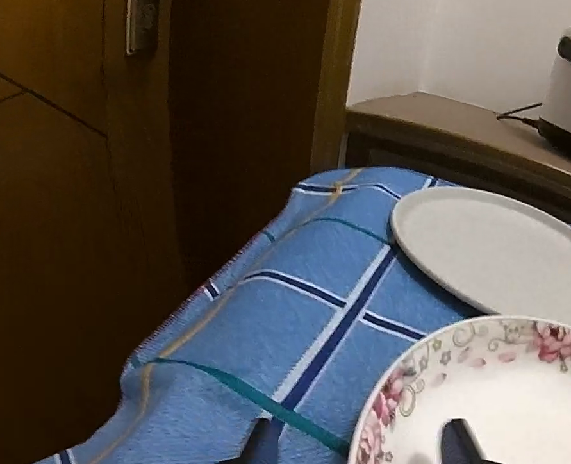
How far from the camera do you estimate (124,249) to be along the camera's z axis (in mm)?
454

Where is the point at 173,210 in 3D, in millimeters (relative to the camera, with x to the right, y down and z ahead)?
(-150, -33, 517)

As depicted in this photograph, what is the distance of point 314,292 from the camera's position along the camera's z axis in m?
0.197

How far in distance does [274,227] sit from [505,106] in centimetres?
60.9

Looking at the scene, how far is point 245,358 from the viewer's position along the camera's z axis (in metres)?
0.155

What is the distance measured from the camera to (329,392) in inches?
5.56

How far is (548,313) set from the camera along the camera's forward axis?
0.639 feet

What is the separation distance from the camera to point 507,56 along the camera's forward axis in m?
0.629

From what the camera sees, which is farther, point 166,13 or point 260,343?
point 166,13

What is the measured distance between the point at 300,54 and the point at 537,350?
0.330 m

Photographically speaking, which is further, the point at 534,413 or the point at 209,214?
the point at 209,214

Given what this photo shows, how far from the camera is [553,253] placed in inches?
10.34

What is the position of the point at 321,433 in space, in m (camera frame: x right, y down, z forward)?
(0.011, 0.070, 0.125)

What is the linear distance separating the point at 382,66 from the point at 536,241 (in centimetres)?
34.9

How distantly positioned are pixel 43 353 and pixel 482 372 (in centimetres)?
41.9

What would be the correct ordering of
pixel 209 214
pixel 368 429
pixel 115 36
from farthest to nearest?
pixel 209 214 > pixel 115 36 > pixel 368 429

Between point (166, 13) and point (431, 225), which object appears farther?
point (166, 13)

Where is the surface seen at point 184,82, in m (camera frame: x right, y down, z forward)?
(-0.123, -0.179, 0.438)

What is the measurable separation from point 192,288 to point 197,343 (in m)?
0.410

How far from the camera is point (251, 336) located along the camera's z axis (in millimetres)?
168

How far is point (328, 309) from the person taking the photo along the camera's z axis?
0.187m

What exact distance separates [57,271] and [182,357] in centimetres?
28.6

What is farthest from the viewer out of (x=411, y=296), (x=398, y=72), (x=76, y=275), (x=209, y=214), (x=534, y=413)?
(x=398, y=72)
